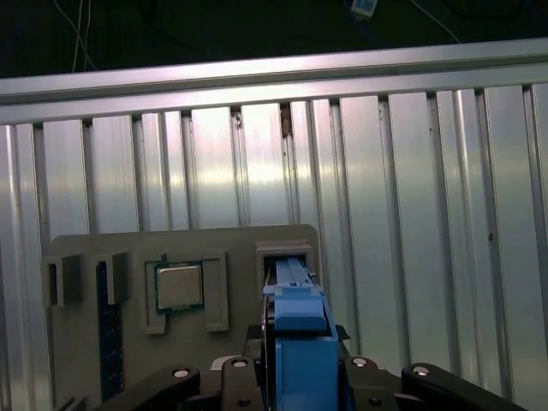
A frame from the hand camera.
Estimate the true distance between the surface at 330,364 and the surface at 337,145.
Estimated: 19.6 cm.

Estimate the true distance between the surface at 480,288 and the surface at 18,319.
Estimated: 37.3 cm.

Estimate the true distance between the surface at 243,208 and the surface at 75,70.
Estimated: 113.6 cm.

